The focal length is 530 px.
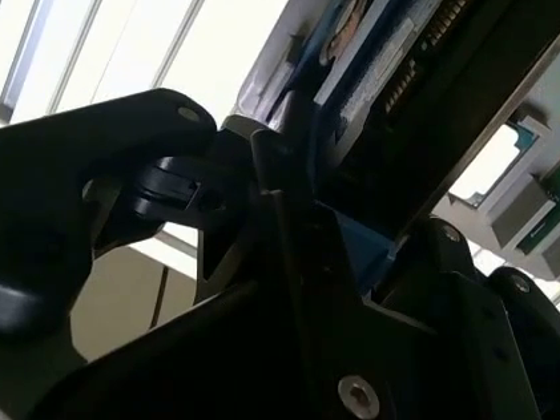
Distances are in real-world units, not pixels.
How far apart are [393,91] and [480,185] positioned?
153mm

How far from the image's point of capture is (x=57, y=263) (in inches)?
2.81

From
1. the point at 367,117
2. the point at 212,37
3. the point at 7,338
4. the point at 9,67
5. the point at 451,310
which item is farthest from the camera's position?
the point at 9,67

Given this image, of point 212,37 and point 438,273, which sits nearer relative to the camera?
point 438,273

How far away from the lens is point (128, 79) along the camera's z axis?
260 millimetres

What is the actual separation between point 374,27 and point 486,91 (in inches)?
1.48

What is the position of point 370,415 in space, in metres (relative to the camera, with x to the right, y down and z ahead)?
(0.011, 0.024, 0.064)

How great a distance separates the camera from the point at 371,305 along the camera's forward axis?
0.284 ft

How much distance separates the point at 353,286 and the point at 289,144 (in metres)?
0.049

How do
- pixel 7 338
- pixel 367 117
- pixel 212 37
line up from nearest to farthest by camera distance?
pixel 7 338, pixel 367 117, pixel 212 37

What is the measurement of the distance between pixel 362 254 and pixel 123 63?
18.3cm

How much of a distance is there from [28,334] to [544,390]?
3.43 inches

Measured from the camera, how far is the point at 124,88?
263 mm

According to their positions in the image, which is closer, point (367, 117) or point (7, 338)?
point (7, 338)

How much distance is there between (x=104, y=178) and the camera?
9.7 centimetres

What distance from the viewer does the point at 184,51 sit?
249mm

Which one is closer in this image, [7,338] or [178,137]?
[7,338]

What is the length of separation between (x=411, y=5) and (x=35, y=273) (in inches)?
3.78

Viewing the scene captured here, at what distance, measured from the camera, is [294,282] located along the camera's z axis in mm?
79

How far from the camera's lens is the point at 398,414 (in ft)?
0.228

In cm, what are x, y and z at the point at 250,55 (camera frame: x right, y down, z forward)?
(-1.4, -7.3, 24.6)

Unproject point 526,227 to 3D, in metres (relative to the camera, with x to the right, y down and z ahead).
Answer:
(0.122, 0.009, 0.254)

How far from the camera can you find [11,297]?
0.066m
